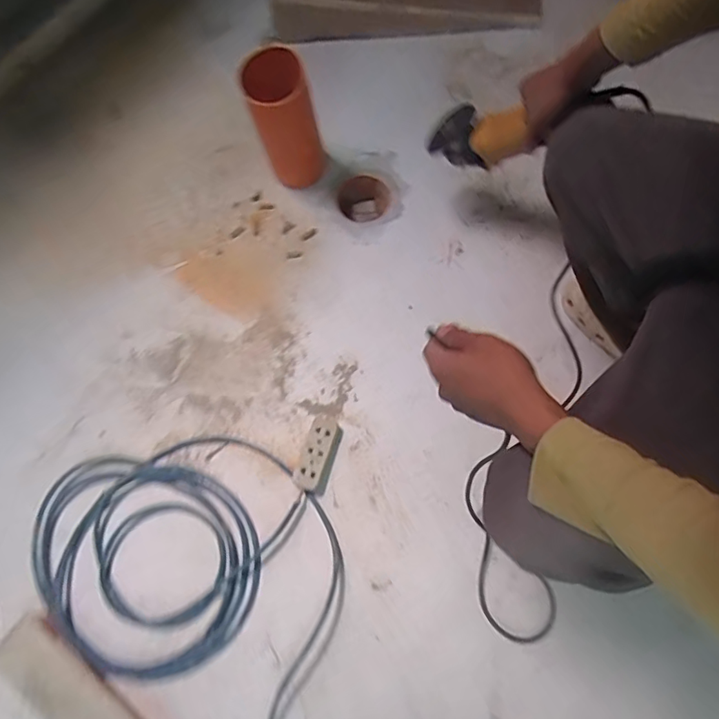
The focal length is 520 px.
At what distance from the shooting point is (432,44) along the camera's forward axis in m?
1.164

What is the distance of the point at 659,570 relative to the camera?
0.319 metres

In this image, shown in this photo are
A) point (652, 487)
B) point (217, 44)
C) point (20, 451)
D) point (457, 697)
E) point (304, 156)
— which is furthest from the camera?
point (217, 44)

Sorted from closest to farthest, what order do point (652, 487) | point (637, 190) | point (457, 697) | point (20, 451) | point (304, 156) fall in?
point (652, 487)
point (637, 190)
point (457, 697)
point (20, 451)
point (304, 156)

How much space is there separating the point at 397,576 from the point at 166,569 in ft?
1.143

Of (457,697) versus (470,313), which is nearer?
(457,697)

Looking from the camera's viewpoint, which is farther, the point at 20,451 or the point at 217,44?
the point at 217,44

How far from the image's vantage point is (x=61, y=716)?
2.265 feet

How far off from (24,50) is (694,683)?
5.112 feet

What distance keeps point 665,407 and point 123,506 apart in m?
0.753

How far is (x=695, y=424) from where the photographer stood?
410mm

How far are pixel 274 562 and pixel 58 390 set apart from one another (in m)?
0.463

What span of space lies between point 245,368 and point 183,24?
31.98 inches

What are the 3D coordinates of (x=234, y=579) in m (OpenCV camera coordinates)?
(-0.185, 0.326, 0.763)

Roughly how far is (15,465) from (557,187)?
89.0cm

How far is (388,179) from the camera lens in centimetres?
103.1

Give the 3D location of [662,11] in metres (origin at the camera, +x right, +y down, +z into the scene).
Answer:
(0.319, -0.366, 0.544)

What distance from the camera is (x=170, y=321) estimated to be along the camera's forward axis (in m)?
0.903

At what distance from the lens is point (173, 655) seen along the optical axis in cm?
73.9

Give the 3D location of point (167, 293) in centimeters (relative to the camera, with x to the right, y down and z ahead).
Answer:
(-34.2, -11.7, 92.0)

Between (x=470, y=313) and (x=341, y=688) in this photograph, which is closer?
(x=341, y=688)

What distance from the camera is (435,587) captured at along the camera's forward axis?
762mm

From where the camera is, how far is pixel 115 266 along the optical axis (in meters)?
0.936
